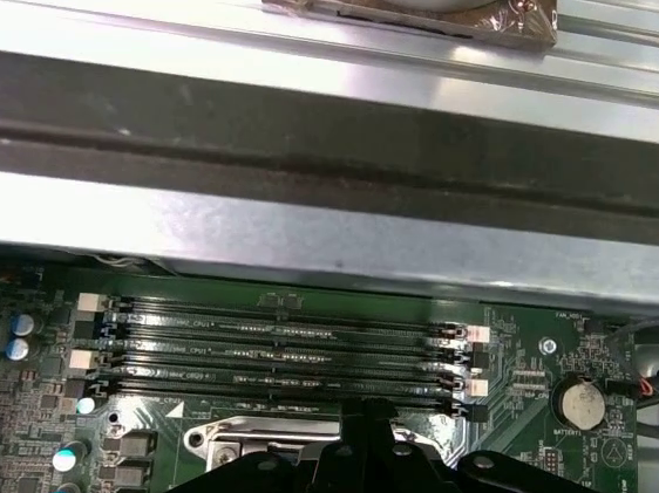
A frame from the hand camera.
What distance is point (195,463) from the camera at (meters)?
0.180 meters from the camera.
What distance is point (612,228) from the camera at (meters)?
0.052 meters from the camera.
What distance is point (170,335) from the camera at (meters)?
0.184 meters from the camera.
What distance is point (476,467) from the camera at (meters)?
0.106 meters from the camera.
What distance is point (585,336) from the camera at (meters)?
0.208 meters from the camera.
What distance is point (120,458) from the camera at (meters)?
0.177 meters from the camera.
